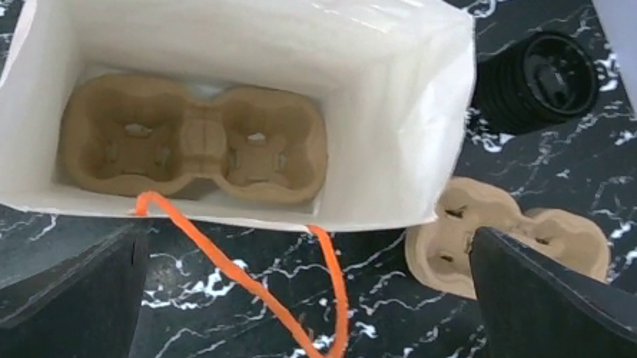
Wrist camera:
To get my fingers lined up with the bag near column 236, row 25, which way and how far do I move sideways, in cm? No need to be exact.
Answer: Left: 5 centimetres
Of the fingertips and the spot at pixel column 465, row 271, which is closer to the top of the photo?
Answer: The fingertips
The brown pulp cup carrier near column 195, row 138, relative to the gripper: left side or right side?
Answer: Left
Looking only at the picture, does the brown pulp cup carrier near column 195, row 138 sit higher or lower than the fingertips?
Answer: Higher
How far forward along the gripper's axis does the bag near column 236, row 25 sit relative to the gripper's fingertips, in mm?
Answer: About 210 millimetres
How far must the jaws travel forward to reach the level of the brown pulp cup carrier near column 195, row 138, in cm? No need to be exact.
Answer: About 22 centimetres
